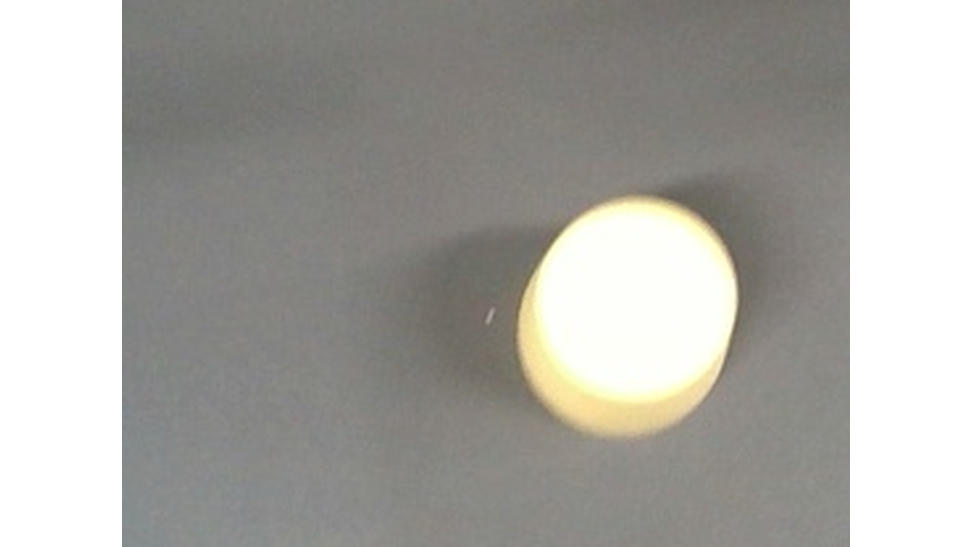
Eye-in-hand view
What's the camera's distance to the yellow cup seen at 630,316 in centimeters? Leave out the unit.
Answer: 28.3
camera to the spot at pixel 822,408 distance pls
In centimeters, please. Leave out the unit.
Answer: 35.7
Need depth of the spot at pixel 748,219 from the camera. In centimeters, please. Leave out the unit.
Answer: 37.1
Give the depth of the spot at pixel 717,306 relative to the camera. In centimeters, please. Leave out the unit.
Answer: 28.5
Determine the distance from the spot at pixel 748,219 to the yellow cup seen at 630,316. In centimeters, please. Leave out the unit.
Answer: 11.0
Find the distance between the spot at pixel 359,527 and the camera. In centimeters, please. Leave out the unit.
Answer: 37.0
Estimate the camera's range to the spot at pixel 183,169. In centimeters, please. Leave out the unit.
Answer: 39.9
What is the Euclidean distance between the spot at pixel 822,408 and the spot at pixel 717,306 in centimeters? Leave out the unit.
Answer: 9.9
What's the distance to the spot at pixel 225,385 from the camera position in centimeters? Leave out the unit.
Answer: 38.4
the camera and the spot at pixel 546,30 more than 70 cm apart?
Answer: No.
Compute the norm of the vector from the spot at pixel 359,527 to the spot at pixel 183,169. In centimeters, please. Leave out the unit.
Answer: 14.8
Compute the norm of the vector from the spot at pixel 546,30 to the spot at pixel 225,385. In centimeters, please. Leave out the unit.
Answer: 17.7
